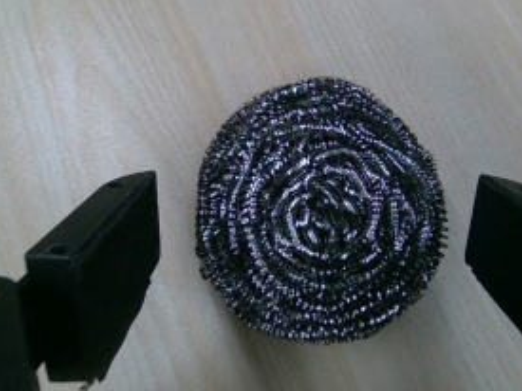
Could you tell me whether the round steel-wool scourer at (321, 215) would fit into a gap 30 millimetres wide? No
